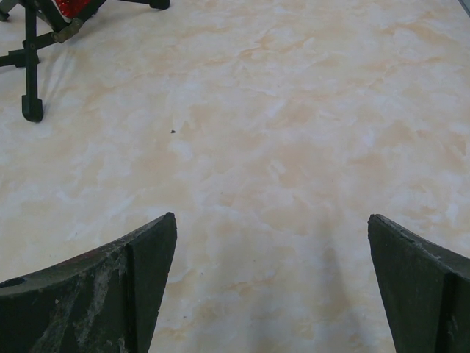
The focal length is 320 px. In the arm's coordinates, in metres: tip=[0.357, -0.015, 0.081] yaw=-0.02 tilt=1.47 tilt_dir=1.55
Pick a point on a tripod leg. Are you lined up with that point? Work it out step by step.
Tripod leg: pixel (30, 102)
Where the gripper would land if lowered straight down: (279, 270)
Gap right in the image ≈ -0.214 m
Gap up in the image ≈ 0.142 m
Image right, in the arm's axes = (cos(yaw), sin(yaw)) = (cos(-0.02), sin(-0.02)) = (1.000, -0.020)
Image up, in the arm's axes = (-sin(yaw), cos(yaw)) = (0.020, 1.000)
Move = gap right × image right + gap up × image up = -0.214 × (1.000, -0.020) + 0.142 × (0.020, 1.000) = (-0.211, 0.146) m
New position = tip + move = (0.357, -0.015) + (-0.211, 0.146) = (0.146, 0.131) m
Distance to move = √((-0.211)² + 0.146²) = 0.257 m
Lined up (within 0.02 m)? 0.257 ≥ 0.02, so no
